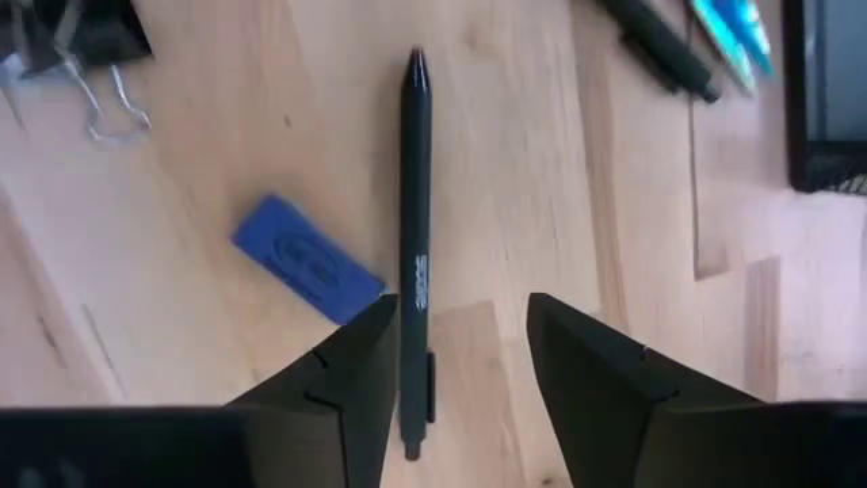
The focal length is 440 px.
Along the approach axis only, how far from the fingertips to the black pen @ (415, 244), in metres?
0.043 m.
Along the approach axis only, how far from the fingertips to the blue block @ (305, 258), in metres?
0.035 m.
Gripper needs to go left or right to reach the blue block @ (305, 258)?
Left.
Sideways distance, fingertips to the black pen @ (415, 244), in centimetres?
Left by 1.6 cm.
